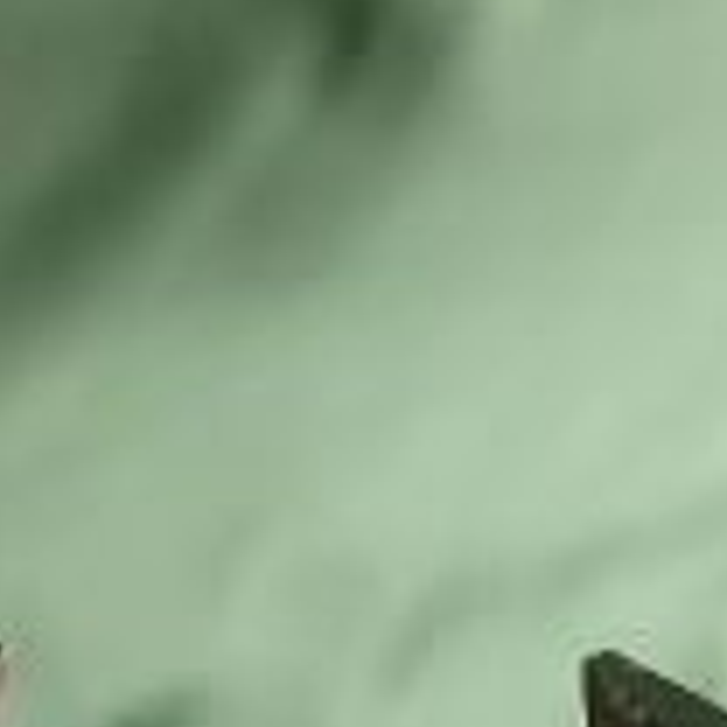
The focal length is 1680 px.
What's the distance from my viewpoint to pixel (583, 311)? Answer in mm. about 303 millimeters
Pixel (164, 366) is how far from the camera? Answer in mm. about 253 millimeters
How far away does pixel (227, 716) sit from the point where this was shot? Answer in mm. about 312 millimeters
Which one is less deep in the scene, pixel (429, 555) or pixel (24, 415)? pixel (24, 415)
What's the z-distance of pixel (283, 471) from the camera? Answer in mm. about 282 millimeters
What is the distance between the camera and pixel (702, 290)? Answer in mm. about 320 millimeters
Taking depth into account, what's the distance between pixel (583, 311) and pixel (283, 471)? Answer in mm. about 63 millimeters
